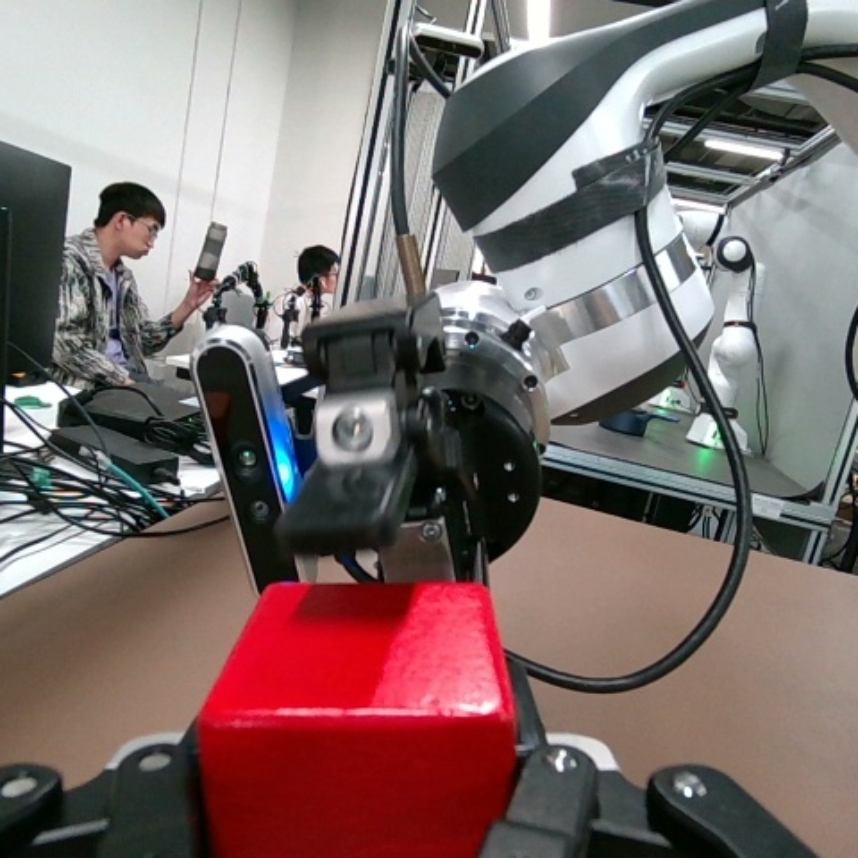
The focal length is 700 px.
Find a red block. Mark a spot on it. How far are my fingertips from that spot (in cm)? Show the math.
Where the fingertips would meet: at (375, 698), depth ≈ 16.4 cm
Red block: at (360, 719), depth ≈ 10.9 cm
Forward = object depth − fingertip depth = 10.9 − 16.4 = -5.5 cm
Right of the fingertips ≈ 0.1 cm
Down from the fingertips ≈ -1.8 cm
Total distance = √(forward² + right² + down²) = √((-5.5)² + 0.1² + (-1.8)²) = 5.8 cm
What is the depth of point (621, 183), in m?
0.301
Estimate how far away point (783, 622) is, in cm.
93.5
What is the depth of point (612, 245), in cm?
31.2
